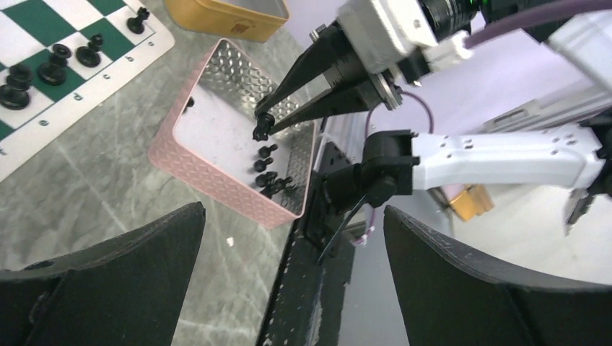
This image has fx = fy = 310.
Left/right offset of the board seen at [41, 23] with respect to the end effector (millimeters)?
left by 225 mm

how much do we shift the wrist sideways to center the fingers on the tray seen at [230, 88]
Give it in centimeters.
left by 9.6 cm

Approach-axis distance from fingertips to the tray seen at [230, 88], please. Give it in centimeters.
26.8 cm

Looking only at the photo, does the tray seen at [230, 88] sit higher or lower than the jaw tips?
higher

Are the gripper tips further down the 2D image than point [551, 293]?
no

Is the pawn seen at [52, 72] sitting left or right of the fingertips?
left

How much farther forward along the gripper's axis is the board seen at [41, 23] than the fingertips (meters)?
0.188 m

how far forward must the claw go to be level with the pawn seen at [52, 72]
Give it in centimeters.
14.2 cm

